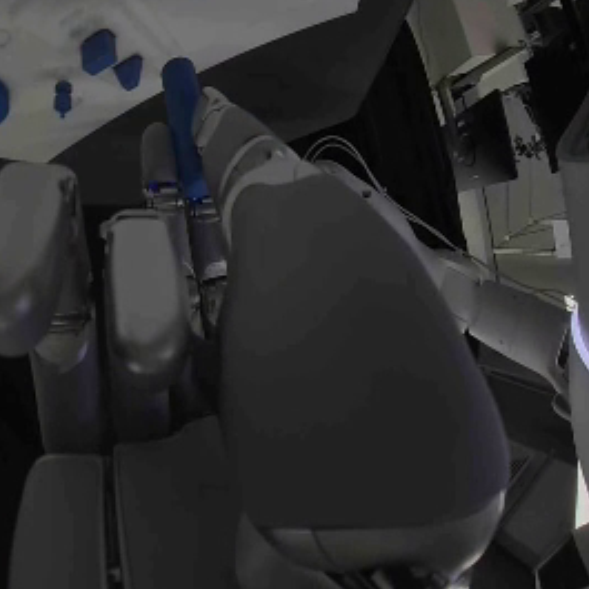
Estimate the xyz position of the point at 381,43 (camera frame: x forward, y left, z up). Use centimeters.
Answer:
(32.9, -12.2, 26.1)

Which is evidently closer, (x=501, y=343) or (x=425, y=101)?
(x=501, y=343)

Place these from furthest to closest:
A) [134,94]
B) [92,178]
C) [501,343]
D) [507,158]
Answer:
[507,158], [501,343], [92,178], [134,94]

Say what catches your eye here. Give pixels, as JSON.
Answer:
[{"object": "slim blue peg", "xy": [181, 112]}]

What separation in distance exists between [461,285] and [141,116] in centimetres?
55.4

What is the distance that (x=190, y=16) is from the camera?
6.45 inches

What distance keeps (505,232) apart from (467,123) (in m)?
2.465

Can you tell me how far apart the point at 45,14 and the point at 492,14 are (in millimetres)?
1711

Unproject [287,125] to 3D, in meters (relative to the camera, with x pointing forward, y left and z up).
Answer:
(0.536, 0.010, 0.260)

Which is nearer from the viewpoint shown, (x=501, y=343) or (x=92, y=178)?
(x=92, y=178)

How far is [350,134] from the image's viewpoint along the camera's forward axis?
1.291m

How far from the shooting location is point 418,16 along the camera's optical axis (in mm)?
1221

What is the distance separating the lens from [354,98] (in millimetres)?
528

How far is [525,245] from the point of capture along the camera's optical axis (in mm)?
2921

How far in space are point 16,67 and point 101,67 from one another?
0.217 feet

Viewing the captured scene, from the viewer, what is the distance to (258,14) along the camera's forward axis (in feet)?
0.630

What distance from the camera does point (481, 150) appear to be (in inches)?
51.69

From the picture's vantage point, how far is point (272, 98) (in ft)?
1.270
